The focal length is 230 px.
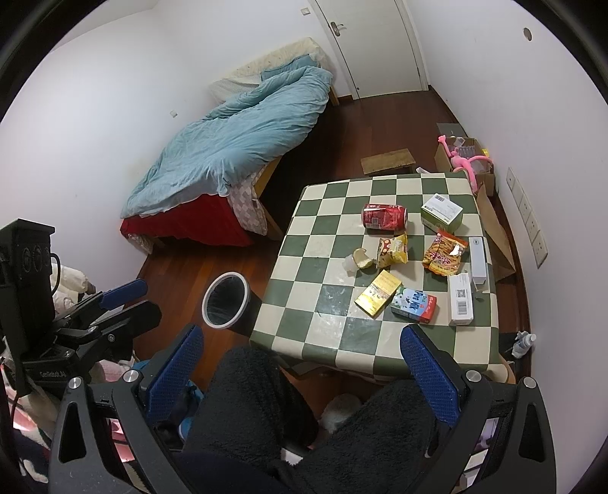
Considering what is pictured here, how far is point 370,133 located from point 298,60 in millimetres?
1223

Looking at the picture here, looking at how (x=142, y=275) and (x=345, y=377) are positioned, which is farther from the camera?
(x=142, y=275)

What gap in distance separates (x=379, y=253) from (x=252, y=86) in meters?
2.84

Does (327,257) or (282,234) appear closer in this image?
(327,257)

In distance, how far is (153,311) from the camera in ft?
0.43

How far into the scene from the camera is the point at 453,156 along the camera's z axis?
3.236ft

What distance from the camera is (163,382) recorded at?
7.5 centimetres

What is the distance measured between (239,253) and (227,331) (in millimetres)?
522

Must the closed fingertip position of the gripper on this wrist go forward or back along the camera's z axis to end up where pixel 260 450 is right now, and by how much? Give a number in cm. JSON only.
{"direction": "forward", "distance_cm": 19.4}

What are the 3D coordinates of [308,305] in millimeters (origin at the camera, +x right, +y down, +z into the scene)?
(14, 111, 557)

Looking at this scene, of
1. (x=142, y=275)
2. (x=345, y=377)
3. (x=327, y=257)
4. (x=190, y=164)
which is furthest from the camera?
(x=142, y=275)

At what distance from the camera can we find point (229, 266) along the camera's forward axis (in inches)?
56.76

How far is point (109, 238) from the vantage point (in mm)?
1573

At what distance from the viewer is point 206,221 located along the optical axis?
1.27 metres

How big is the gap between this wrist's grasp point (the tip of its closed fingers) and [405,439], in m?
0.35

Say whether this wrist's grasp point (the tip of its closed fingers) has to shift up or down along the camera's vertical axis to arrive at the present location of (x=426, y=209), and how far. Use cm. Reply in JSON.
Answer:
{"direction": "up", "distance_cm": 15.3}

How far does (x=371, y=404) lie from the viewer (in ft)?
1.28

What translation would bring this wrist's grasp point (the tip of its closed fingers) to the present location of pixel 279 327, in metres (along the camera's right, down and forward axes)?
(-0.056, 0.130, 0.425)

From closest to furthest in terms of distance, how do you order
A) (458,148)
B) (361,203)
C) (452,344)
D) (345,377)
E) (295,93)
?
(452,344)
(361,203)
(345,377)
(458,148)
(295,93)

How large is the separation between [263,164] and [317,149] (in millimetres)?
992

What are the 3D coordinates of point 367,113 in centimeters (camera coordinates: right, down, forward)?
(64.7, -145.2, 196.9)

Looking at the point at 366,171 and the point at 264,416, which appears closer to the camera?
the point at 264,416

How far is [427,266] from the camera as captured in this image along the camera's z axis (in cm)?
47.0

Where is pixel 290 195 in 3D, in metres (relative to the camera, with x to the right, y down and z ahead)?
(-0.084, -0.438, 1.595)

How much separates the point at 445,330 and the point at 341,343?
8.69 inches

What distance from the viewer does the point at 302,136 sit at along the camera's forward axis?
4.147 feet

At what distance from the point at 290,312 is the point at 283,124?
3.551 ft
